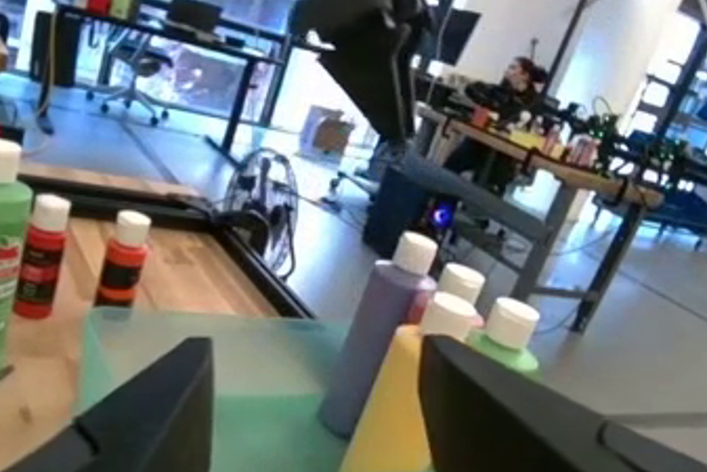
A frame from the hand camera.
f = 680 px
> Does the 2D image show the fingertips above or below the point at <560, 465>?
Above.
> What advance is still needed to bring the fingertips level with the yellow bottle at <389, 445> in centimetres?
25 cm.
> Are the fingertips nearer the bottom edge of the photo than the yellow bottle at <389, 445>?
No.
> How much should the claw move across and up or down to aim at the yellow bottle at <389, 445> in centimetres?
Right: 6 cm, then down: 20 cm.
